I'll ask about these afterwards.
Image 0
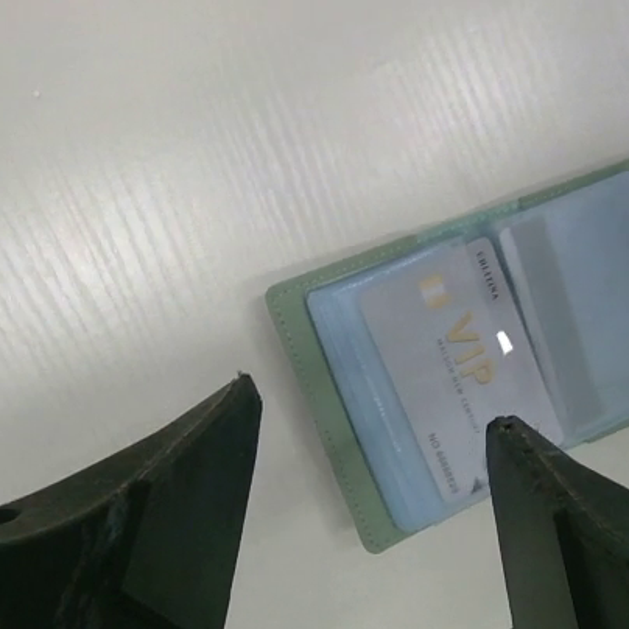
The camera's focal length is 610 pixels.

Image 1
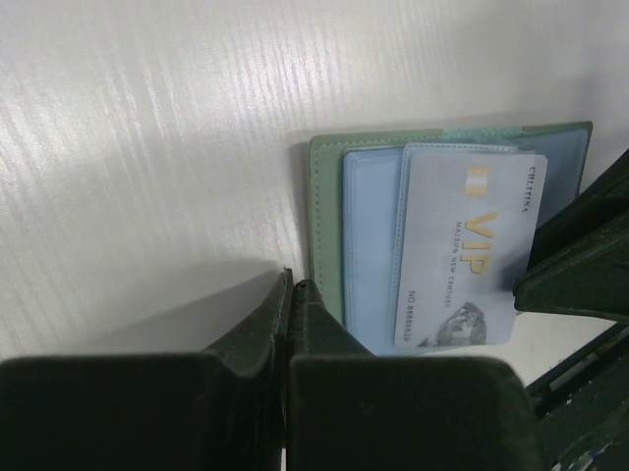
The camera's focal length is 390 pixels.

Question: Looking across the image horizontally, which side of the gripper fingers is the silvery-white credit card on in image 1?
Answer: right

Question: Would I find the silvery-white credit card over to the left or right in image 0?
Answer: right

